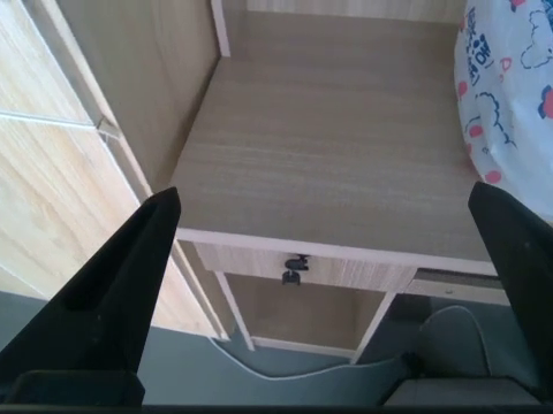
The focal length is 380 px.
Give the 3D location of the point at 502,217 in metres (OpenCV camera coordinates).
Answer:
(0.067, 0.003, 0.109)

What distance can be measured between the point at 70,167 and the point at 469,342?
1052 millimetres

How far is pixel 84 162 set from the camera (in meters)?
0.436

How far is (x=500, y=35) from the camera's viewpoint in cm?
38.7

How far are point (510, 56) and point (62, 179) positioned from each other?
524 mm

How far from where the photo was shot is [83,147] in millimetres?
414

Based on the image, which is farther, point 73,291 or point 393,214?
point 393,214

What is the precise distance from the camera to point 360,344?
84.0 centimetres

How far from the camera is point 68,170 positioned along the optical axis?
18.01 inches

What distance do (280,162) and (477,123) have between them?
24.3cm

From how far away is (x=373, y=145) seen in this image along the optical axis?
0.506 m

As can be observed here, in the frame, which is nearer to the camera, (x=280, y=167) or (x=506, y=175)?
(x=506, y=175)

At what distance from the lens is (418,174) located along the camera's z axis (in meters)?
0.475

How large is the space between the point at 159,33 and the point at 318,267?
1.142 ft

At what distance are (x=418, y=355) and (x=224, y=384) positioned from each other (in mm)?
529

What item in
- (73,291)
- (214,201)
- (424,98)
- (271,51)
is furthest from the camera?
(271,51)

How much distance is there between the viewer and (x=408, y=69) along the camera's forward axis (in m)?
0.600

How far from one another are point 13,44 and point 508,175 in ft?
1.567

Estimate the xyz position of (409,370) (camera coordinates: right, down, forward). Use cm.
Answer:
(35.5, 44.0, 99.4)

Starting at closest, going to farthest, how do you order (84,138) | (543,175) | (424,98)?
1. (543,175)
2. (84,138)
3. (424,98)

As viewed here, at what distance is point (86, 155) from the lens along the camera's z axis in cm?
42.5

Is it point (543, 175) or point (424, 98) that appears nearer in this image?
point (543, 175)

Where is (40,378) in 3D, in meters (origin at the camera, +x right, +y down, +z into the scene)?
(-0.041, 0.030, 0.066)
